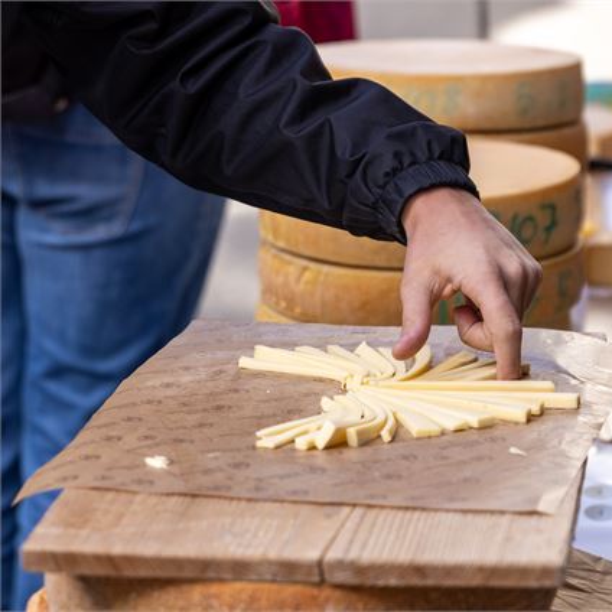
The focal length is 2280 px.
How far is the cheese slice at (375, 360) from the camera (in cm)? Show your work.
Edge pixels: (358, 345), (392, 376)
Actual span ~ 3.4 cm
Apparent span = sqrt((392 - 358)**2 + (376 - 345)**2) = 46 px
Distance = focal length * actual span / apparent span = 2280 * 3.4 / 46 = 168.5 cm
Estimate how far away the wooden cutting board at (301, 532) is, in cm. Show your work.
Edge pixels: (24, 546), (572, 532)
Actual span ~ 33.8 cm
Apparent span = sqrt((572 - 24)**2 + (546 - 532)**2) = 548 px
Distance = focal length * actual span / apparent span = 2280 * 33.8 / 548 = 140.6 cm
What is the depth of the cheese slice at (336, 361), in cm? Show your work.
Edge pixels: (298, 346), (369, 374)
Actual span ~ 5.7 cm
Apparent span = sqrt((369 - 298)**2 + (374 - 346)**2) = 76 px
Distance = focal length * actual span / apparent span = 2280 * 5.7 / 76 = 171.0 cm
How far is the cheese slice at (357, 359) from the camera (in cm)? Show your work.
Edge pixels: (327, 345), (382, 375)
Actual span ~ 4.7 cm
Apparent span = sqrt((382 - 327)**2 + (375 - 345)**2) = 63 px
Distance = focal length * actual span / apparent span = 2280 * 4.7 / 63 = 170.1 cm
